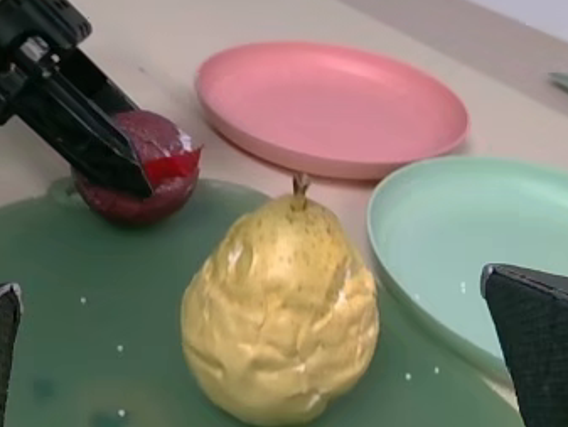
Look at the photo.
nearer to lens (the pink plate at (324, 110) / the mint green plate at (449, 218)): the mint green plate
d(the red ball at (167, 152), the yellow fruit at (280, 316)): 14 centimetres
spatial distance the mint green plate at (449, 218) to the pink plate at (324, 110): 14 centimetres
